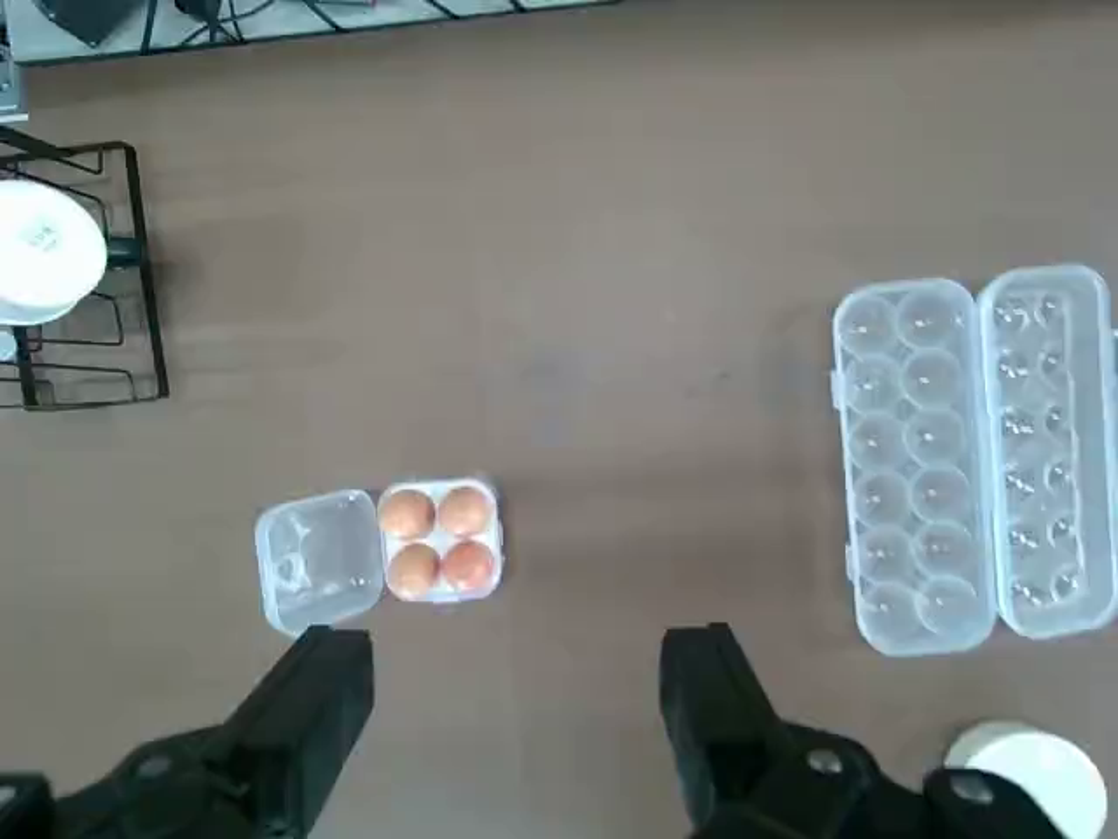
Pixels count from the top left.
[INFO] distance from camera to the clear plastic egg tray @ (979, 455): 55.0 cm.
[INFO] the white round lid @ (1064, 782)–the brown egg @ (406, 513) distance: 59.2 cm.
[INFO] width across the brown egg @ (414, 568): 4.5 cm.
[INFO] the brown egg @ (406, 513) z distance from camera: 55.5 cm.
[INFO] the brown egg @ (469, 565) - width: 4.3 cm.
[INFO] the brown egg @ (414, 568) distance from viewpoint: 55.9 cm.
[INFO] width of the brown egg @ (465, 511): 4.5 cm.
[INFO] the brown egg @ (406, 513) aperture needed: 4.5 cm.
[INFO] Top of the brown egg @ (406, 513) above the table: 6.0 cm.
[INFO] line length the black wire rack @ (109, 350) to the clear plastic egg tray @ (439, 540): 35.4 cm.
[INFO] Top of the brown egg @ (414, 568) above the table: 5.9 cm.
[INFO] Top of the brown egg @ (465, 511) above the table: 4.0 cm.
